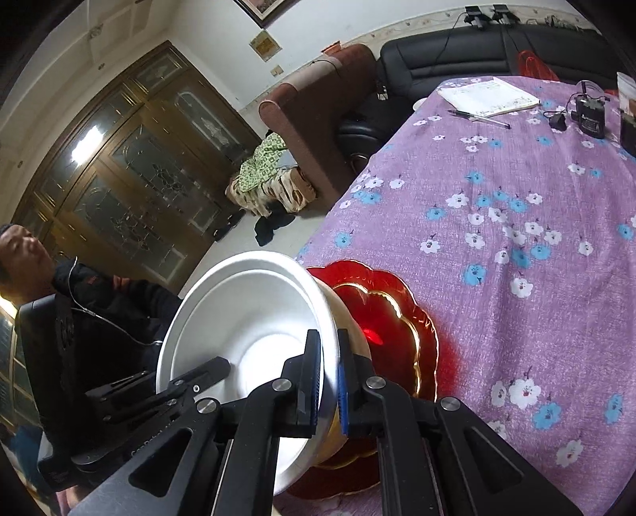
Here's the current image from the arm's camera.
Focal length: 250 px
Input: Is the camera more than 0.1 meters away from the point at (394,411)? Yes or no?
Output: no
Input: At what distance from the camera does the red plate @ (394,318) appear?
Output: 0.178 meters
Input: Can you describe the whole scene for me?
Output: A black two-jawed gripper grasps the rim of a white bowl, with shiny red scalloped dishes next to it on a purple floral tablecloth. Papers, a pen and some small black devices lie toward the far end of the table. Behind it are a dark sofa and a big brown door with glass panels, and a person in dark clothes is at the left.
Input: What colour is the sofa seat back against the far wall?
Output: Black
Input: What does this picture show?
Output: A black gripper is holding a bowl beside a table with a flowered cloth, in a room with a sofa, a large door and a person sitting at the left.
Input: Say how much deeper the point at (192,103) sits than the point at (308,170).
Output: 0.784 meters
